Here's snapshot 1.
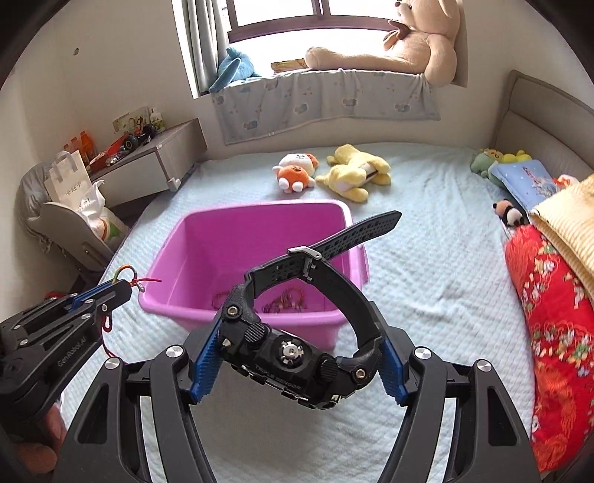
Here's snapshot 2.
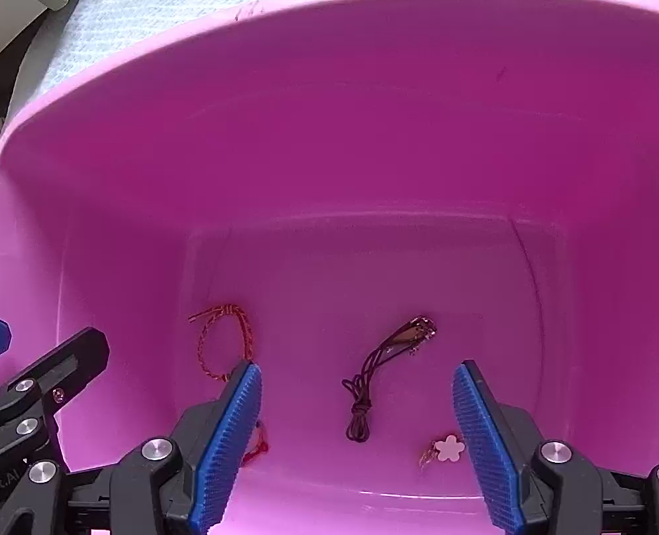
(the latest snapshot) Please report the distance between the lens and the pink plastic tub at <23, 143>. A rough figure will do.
18 centimetres
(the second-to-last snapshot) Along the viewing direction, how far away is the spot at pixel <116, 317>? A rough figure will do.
50 centimetres
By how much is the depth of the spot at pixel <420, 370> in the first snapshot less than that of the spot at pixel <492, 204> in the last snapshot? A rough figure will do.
18 centimetres
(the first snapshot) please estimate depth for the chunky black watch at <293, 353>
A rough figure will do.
7 centimetres
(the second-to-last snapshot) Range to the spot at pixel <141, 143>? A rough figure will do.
82 centimetres
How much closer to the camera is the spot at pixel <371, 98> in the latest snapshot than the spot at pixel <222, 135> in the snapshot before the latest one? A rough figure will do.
91 centimetres
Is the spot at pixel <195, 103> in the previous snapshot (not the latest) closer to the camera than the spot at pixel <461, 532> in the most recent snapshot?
No
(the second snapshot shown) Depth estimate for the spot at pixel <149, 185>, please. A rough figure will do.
25 centimetres
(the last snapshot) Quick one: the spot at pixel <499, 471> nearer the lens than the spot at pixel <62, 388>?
Yes
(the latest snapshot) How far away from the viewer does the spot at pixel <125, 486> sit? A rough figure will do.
6 centimetres
